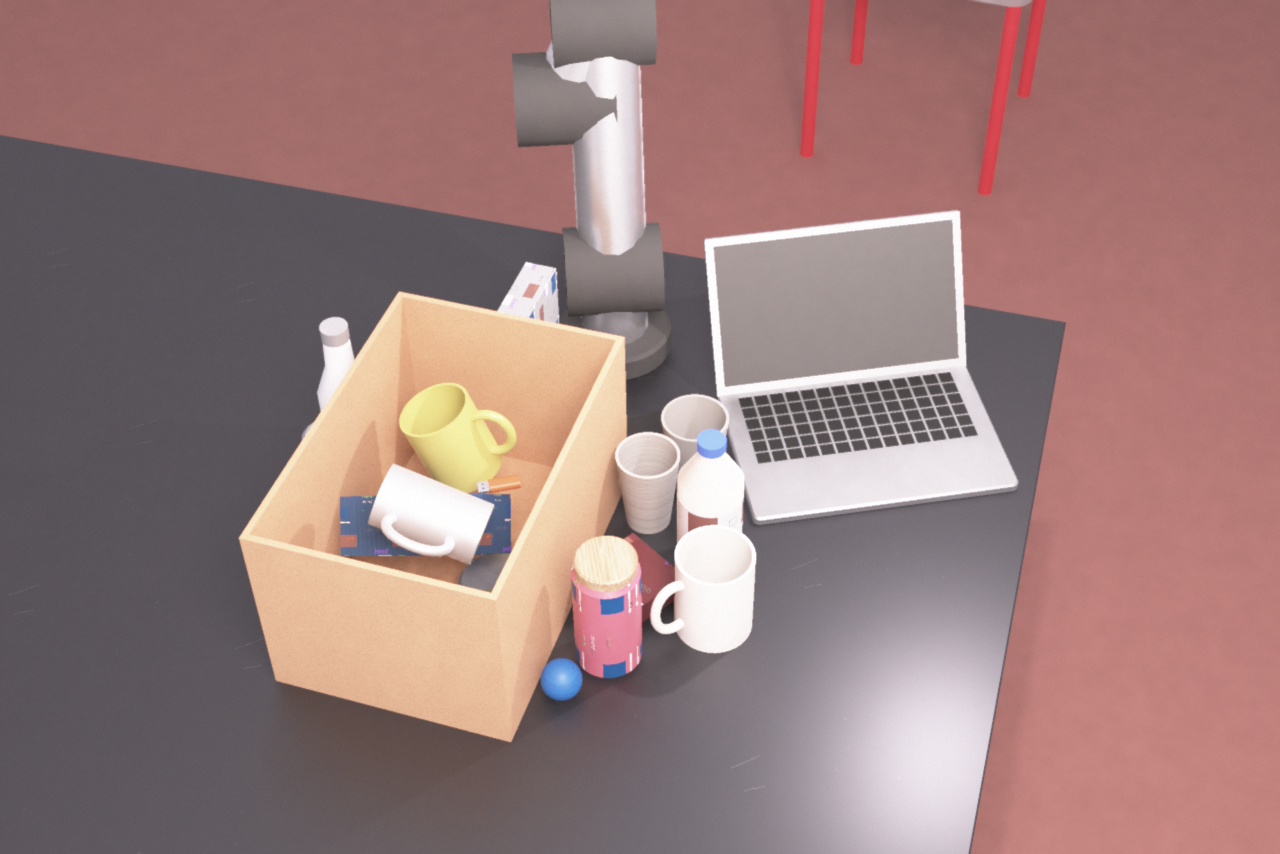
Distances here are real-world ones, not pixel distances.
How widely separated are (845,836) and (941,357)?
0.677m

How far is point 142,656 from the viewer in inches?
70.79

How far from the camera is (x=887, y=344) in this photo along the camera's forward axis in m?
2.071

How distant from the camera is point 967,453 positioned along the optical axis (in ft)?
6.505

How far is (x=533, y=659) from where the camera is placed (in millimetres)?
1733

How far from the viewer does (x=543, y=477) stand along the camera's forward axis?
197.5 centimetres

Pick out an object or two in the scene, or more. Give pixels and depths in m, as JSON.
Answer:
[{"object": "mug", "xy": [429, 516], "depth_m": 1.690}, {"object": "plug", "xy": [499, 484], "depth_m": 1.795}]

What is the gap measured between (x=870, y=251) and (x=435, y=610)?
0.744 m

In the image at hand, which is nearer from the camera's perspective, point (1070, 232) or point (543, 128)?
point (543, 128)

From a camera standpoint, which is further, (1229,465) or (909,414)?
(1229,465)

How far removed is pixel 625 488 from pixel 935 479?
0.363 metres

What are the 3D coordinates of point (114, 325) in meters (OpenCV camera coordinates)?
(-0.669, -0.129, 2.180)

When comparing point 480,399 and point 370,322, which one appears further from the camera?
point 370,322

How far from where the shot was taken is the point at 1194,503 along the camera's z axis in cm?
287.5

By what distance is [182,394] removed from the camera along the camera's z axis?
2.087m

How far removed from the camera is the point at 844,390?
2.060 m

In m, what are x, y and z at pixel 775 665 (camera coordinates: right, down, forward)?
(0.141, 0.248, 1.781)

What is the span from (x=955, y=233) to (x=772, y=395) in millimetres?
292
